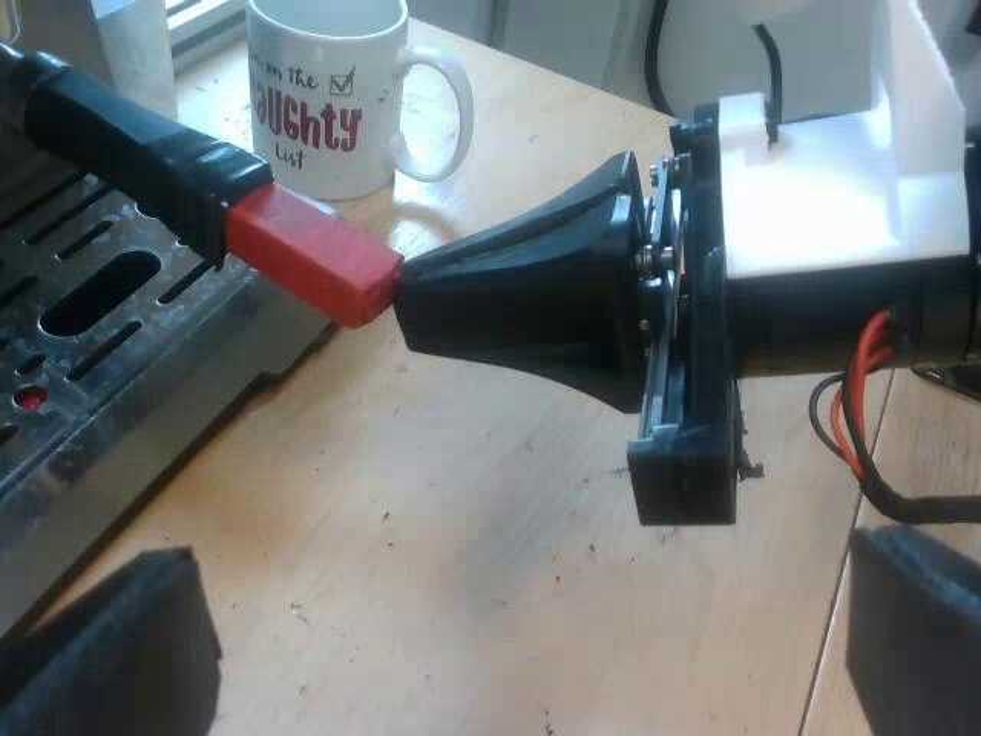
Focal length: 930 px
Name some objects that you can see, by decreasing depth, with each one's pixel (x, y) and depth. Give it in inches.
- white mug: [325, 75], 18.1 in
- silver espresso machine: [121, 348], 13.4 in

